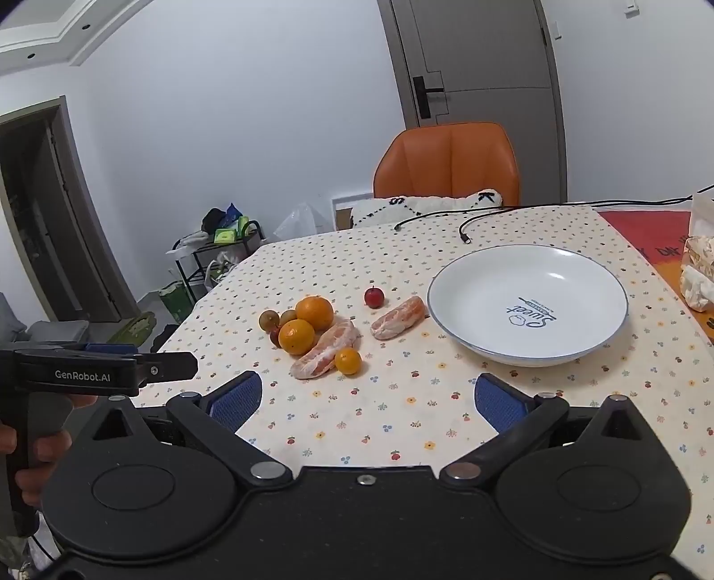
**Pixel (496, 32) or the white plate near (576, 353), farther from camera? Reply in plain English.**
In this photo, of pixel (496, 32) and the white plate near (576, 353), the more distant one is pixel (496, 32).

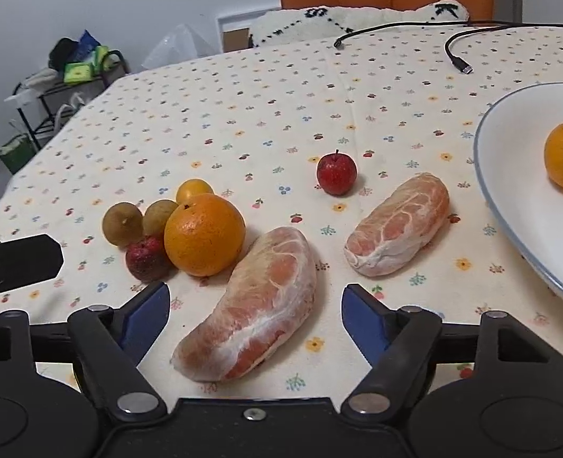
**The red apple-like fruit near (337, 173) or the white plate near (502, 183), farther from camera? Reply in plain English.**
In this photo, of the red apple-like fruit near (337, 173) and the white plate near (502, 183), the more distant one is the red apple-like fruit.

